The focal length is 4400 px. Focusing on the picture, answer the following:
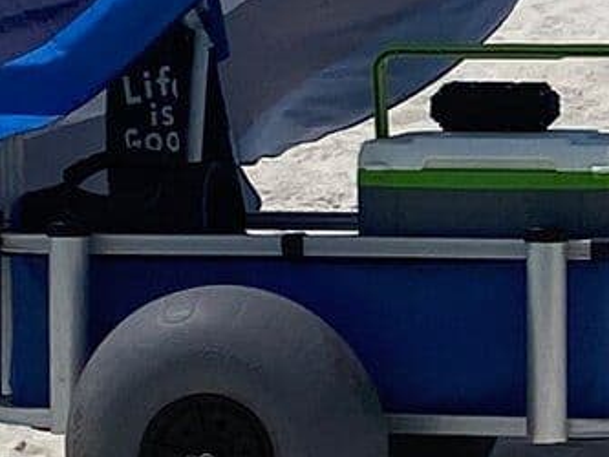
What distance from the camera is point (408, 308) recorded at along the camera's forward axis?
28.6ft

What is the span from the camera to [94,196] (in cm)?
956

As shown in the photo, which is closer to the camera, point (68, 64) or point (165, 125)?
point (68, 64)

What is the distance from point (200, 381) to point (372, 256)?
0.52m

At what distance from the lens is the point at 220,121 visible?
10279 mm

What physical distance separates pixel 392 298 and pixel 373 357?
13 cm

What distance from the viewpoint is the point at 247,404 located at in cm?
837

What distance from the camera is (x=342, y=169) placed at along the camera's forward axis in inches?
704

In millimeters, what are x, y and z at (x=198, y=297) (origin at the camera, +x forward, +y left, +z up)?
(8587, 207, -134)

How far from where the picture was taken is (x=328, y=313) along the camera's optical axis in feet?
28.8

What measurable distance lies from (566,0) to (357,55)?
35.4 ft

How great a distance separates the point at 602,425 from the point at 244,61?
3.50 meters

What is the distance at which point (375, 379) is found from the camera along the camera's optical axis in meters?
8.76

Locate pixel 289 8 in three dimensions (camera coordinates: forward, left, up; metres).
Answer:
(11.88, 0.04, 0.60)

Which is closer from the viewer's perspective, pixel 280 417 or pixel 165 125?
pixel 280 417

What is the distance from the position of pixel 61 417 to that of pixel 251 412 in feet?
2.00

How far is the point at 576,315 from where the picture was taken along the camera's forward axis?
28.2 feet

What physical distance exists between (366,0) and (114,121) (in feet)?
7.39

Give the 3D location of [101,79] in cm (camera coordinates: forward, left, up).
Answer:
(831, 38, 28)

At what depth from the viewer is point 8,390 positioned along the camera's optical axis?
9161mm
